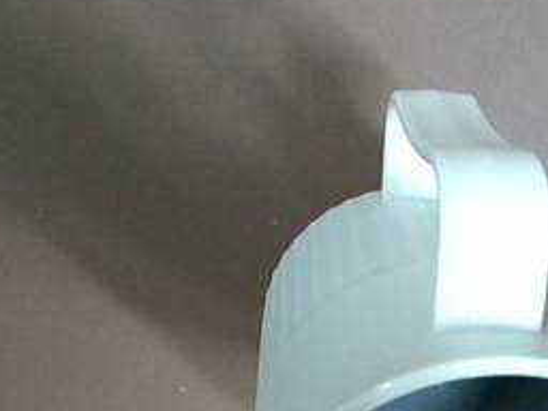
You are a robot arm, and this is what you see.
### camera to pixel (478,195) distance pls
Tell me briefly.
Pixel (478,195) appears at a camera distance of 12.3 cm.

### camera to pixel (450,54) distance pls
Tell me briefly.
Pixel (450,54) appears at a camera distance of 23.4 cm.

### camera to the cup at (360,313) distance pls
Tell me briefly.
The cup at (360,313) appears at a camera distance of 13.9 cm.

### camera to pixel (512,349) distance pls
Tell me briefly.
Pixel (512,349) appears at a camera distance of 11.9 cm.

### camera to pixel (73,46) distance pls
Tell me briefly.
Pixel (73,46) appears at a camera distance of 24.1 cm.

